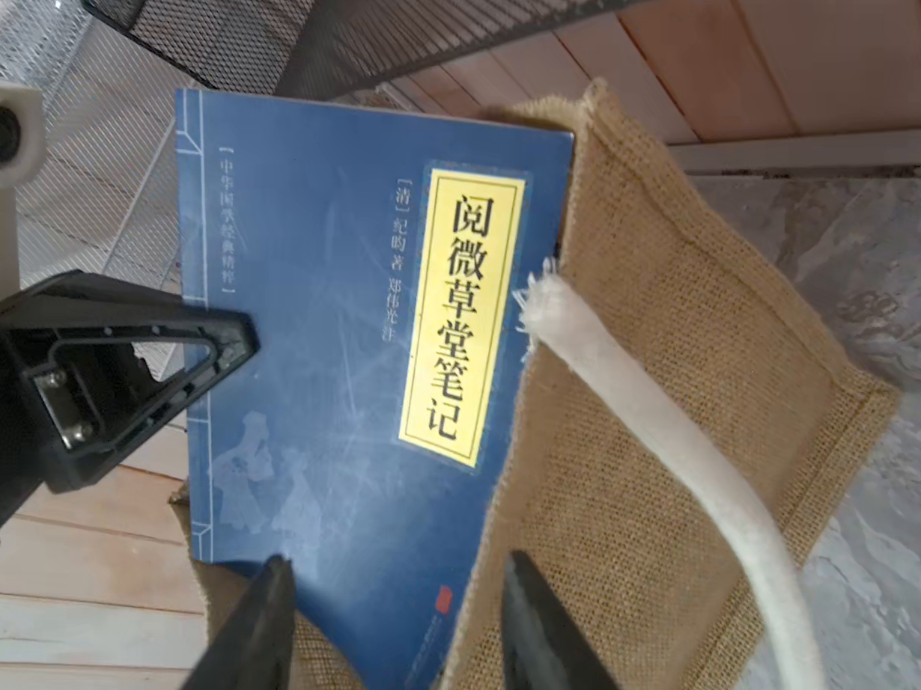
[INFO] sideways and up-down gripper shift to the yellow title label at (471, 225): 18 mm right and 42 mm up
[INFO] TCP to the book at (366, 225) along tool axis: 78 mm
[INFO] TCP line-up move for the book at (366, 225): 12 mm left and 39 mm up
[INFO] the yellow title label at (471, 225) range from camera: 140 mm
